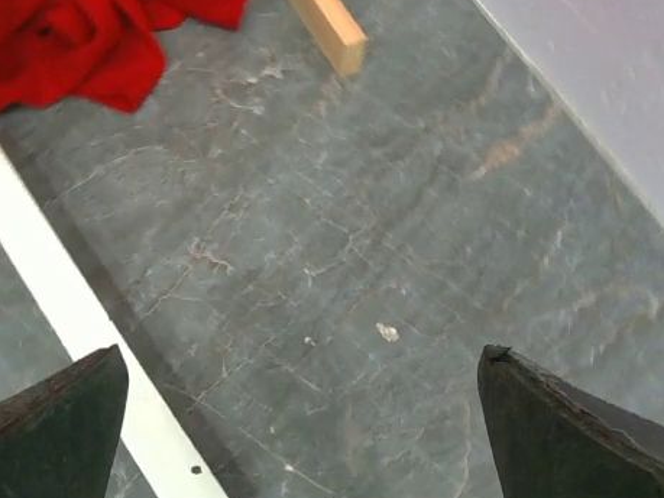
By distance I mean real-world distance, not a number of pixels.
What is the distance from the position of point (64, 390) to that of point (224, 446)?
144mm

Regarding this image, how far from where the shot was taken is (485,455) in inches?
9.94

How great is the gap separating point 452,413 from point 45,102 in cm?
23.5

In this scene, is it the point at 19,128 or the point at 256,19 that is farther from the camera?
the point at 256,19

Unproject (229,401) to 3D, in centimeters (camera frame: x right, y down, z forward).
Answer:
(-4.2, 6.2, 25.1)

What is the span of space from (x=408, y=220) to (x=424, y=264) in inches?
0.91

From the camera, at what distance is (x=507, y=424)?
12.9cm

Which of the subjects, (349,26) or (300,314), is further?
(349,26)

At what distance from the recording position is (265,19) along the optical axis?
341mm

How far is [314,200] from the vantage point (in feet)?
0.973

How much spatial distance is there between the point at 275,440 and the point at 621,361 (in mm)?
156

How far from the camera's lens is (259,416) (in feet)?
0.820

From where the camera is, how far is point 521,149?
0.322m

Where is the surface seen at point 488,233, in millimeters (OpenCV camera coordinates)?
(73, -7, 299)

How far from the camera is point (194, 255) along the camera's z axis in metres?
0.278

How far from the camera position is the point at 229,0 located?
319mm

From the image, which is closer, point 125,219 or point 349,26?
point 125,219

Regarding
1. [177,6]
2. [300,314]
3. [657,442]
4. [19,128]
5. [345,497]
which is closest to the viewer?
[657,442]

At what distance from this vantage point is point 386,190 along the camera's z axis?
0.996ft

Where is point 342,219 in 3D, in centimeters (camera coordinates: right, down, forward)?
(0.4, -1.3, 29.4)

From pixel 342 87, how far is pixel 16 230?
17.1 centimetres

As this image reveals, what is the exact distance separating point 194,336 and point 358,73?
163 millimetres

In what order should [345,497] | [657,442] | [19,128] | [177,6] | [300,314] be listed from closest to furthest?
[657,442]
[345,497]
[300,314]
[19,128]
[177,6]
